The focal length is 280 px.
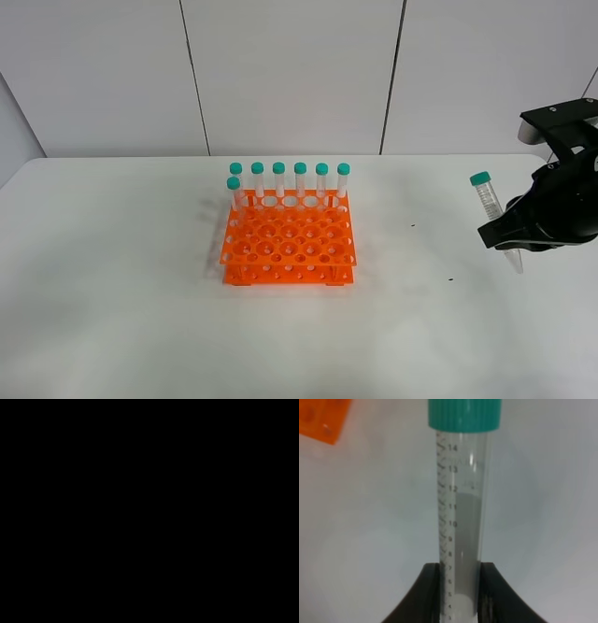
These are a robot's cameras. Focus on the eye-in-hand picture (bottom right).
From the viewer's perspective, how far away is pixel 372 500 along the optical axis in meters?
0.306

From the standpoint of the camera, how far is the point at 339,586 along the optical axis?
30.3cm

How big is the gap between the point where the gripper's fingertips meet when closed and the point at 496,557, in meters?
0.191

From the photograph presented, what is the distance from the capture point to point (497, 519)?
0.305 m

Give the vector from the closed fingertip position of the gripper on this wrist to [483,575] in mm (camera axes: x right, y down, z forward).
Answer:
(9, -7, -14)

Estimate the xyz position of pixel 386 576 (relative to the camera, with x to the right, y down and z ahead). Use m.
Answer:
(-0.066, 0.069, 0.303)

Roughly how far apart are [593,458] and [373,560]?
0.262 metres

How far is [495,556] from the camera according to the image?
303mm

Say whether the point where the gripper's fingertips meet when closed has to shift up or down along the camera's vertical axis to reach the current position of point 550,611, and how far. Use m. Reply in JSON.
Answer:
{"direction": "down", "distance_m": 0.073}

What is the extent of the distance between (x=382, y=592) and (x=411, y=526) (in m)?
0.076

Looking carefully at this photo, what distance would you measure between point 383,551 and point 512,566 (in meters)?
0.139

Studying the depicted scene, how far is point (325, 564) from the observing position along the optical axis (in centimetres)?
30.4

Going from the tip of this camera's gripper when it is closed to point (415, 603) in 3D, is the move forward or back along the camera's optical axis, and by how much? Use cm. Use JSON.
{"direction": "back", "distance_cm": 3.5}

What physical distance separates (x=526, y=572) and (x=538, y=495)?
0.083 metres

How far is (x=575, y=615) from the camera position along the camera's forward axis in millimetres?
300

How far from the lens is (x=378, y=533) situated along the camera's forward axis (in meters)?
0.305

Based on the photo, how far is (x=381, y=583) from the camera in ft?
0.992

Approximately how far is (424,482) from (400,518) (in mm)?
47

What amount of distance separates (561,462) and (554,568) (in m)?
0.115

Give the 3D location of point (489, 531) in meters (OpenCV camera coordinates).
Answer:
(0.045, 0.020, 0.305)

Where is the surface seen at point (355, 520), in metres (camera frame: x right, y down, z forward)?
(-0.099, 0.008, 0.306)

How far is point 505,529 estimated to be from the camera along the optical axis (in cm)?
30.5
